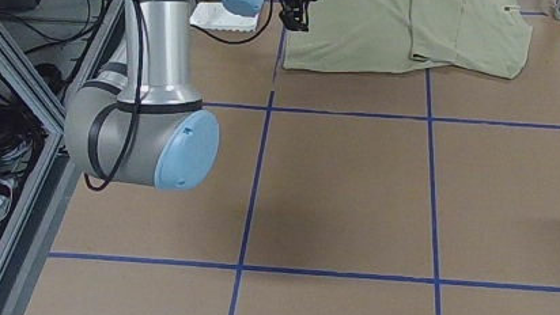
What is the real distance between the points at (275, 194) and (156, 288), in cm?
30.3
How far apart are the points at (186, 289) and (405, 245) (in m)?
0.45
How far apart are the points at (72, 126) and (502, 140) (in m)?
0.91
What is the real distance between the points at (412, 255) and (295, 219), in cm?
25.8
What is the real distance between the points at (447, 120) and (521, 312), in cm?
46.7
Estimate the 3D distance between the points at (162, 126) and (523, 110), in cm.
91.5
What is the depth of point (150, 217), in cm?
108.5
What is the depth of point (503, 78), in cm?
130.6
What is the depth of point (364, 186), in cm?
112.7
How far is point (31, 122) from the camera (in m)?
1.96
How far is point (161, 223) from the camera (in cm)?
107.3
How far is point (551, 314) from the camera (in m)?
0.97
